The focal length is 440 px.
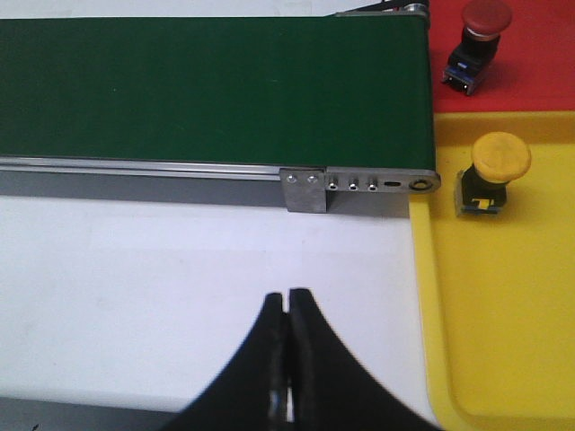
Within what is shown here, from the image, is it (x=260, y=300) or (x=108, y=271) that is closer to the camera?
(x=260, y=300)

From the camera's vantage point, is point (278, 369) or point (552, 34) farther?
point (552, 34)

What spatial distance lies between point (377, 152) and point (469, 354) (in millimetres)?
157

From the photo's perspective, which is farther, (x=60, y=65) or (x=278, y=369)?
(x=60, y=65)

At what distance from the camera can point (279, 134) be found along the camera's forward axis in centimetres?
33.3

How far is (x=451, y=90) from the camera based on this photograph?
0.417 metres

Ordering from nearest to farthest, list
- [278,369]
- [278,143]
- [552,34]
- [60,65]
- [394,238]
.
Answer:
[278,369]
[278,143]
[394,238]
[60,65]
[552,34]

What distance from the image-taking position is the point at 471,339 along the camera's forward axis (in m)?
0.320

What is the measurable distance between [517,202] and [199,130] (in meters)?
0.262

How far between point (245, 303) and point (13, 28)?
334 mm

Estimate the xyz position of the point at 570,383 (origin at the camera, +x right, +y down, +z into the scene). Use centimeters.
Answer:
(19.3, 12.1, 30.1)

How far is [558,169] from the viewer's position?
372mm

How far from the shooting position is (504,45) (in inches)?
17.12

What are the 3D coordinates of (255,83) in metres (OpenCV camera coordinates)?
(-0.023, -0.097, 0.355)

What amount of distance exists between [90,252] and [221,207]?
0.387 ft

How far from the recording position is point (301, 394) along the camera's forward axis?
75 mm

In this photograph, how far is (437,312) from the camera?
0.306 meters

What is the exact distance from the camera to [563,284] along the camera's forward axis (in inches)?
13.03

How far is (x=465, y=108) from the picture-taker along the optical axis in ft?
1.239

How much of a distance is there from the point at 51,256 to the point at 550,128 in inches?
17.14

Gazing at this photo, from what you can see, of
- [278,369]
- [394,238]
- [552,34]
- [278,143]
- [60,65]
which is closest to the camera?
[278,369]

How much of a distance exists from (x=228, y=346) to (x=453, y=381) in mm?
162

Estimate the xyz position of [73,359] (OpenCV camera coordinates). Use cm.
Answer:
(-16.3, 11.9, 34.3)
